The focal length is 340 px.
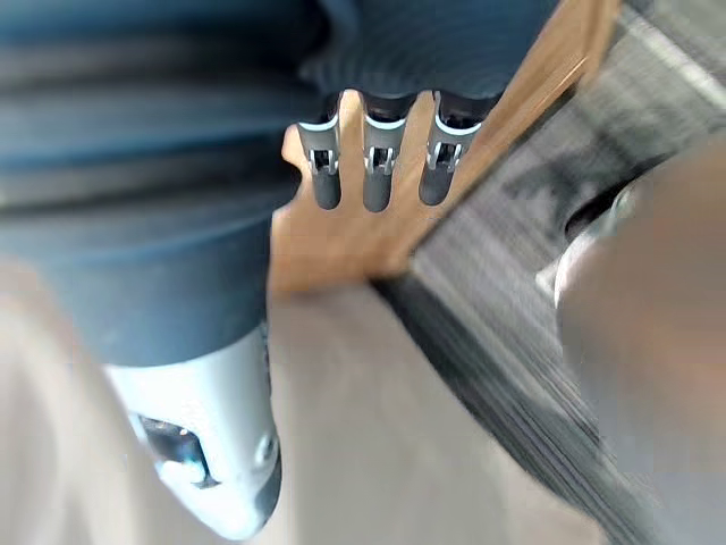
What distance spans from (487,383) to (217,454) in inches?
23.74

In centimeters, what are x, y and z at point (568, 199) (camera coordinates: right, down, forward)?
(34.2, -13.7, 54.4)

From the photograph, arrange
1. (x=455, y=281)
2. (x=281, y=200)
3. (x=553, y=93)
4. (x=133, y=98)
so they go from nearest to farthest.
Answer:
1. (x=133, y=98)
2. (x=281, y=200)
3. (x=553, y=93)
4. (x=455, y=281)

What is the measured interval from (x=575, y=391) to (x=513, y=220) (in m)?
0.291

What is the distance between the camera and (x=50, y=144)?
4.2cm

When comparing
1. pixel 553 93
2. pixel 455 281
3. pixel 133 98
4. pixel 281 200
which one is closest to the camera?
pixel 133 98

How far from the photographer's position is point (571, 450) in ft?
1.776

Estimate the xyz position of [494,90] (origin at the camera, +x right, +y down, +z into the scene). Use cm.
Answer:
(3.0, -4.2, 7.4)

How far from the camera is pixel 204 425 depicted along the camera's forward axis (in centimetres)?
7.2

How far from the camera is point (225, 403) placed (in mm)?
73

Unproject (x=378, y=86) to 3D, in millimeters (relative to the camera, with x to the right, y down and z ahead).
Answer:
(5, -37, 64)

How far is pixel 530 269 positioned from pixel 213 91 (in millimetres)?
613

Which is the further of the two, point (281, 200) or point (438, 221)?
point (438, 221)

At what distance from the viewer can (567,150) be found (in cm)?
54.0

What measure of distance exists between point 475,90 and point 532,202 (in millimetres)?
572

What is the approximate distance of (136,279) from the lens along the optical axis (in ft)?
0.183

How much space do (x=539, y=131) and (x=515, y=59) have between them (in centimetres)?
59.6

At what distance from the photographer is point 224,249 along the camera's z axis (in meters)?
0.060

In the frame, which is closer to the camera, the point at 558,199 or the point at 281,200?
the point at 281,200

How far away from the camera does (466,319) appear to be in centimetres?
61.9

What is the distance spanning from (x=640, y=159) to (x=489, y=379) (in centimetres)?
40.8

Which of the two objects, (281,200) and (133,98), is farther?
(281,200)

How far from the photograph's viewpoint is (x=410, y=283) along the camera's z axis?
665 millimetres
